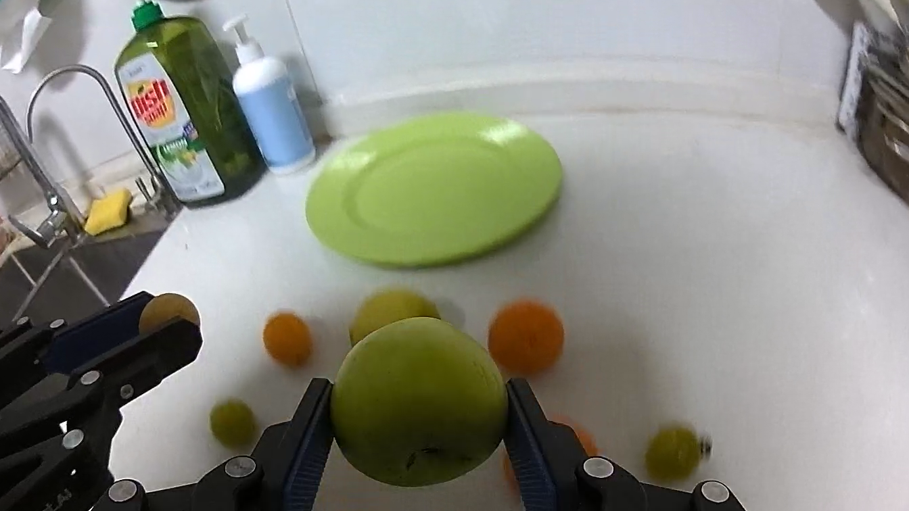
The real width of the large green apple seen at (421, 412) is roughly five centimetres.
